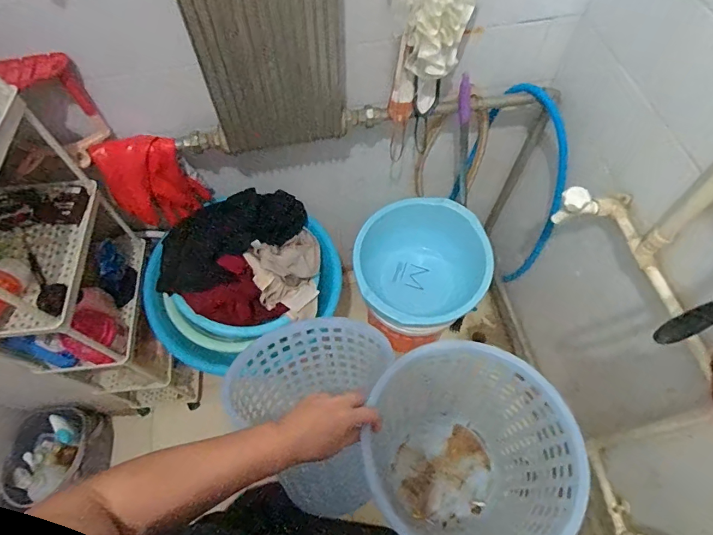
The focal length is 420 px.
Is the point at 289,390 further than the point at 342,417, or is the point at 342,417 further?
the point at 289,390

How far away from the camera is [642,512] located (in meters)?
0.897

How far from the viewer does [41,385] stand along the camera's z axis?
0.970 m

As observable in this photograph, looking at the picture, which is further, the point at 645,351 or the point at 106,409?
the point at 106,409

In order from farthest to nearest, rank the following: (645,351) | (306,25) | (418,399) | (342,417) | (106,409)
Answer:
(106,409) → (645,351) → (418,399) → (306,25) → (342,417)

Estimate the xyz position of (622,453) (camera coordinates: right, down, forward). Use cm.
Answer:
(57.0, 40.0, 94.1)

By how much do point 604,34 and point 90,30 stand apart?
92.6 centimetres

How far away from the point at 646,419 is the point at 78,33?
1273 millimetres

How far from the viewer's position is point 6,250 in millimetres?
798

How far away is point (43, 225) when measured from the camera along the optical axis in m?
0.832

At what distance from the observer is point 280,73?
74.5 centimetres

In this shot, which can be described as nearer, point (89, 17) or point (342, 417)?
point (342, 417)

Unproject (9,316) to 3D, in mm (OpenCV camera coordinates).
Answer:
(-628, 89, 741)

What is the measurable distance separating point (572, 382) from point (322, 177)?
82.2cm

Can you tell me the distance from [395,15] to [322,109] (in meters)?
0.230

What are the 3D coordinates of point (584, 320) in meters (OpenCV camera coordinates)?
(0.527, 0.124, 1.011)

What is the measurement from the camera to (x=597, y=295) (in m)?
0.956

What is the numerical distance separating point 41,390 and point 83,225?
45.1 centimetres

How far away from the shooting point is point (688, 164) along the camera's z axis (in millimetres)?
690

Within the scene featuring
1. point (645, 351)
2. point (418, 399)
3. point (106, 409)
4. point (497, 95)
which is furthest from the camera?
point (106, 409)

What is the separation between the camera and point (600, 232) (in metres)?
0.899

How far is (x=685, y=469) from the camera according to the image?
771 millimetres

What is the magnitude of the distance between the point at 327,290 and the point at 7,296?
617 mm
